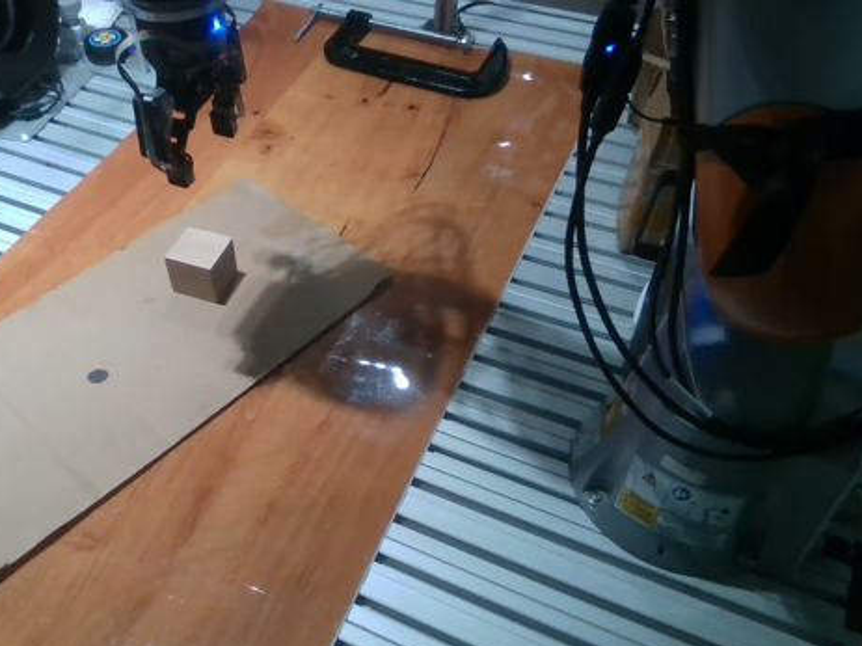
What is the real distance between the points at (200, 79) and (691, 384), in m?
0.493
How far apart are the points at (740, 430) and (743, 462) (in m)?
0.031
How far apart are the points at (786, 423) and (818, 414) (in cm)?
2.8
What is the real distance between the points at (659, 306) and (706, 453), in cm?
12.4
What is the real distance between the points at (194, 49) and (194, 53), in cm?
0.3
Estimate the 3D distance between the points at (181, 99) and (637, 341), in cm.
44.7
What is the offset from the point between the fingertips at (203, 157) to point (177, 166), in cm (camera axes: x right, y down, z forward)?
-1.8, 1.9, -5.1
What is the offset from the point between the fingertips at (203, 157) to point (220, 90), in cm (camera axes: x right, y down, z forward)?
2.1, -5.6, -3.8
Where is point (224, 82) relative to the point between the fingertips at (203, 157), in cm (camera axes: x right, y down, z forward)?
2.5, -6.1, -4.3
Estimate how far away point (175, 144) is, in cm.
77.6
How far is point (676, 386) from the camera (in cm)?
67.6
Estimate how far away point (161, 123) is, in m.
0.741
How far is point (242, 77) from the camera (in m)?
0.840
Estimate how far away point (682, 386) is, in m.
0.673
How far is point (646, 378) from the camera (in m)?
0.698
